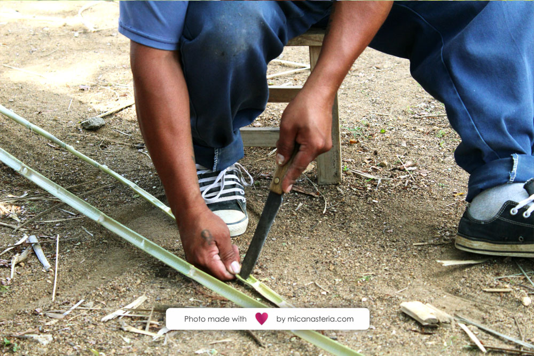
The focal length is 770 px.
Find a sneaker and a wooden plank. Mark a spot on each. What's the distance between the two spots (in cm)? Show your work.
Sneaker: at (226, 195), depth: about 158.4 cm
Wooden plank: at (332, 156), depth: about 171.8 cm
Gap across the image: about 24.4 cm
Depth gap = 171.8 - 158.4 = 13.4 cm
Distance = sqrt(gap across the image^2 + depth gap^2) = sqrt(24.4^2 + 13.4^2) = 27.8 cm
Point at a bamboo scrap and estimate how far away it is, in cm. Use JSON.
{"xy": [462, 262], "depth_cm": 144.0}
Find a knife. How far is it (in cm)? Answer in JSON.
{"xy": [266, 217], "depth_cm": 135.4}
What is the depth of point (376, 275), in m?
1.42
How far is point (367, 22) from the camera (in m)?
1.36
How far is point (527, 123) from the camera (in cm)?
146.2
